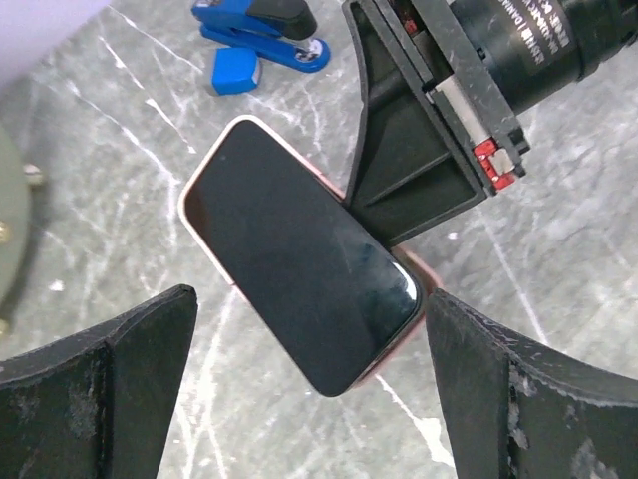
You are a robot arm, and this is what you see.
**Distance of the point at column 528, row 345 from the lens (inches)?**
4 in

**How far from the camera would you say the point at column 395, row 197 is (inches)?**
8 in

**Judging from the image, how far is the point at column 324, row 411 from the point at column 528, row 345 (inches)?**
10 in

**Give the depth of the point at column 426, row 204 relative to the camera. Report lengths in inches.**
8 in

**i need the depth for the point at column 324, row 411
Report lengths in inches.**
13 in

**Can you tell how far the point at column 102, row 257 is from the camera (inches)?**
16 in

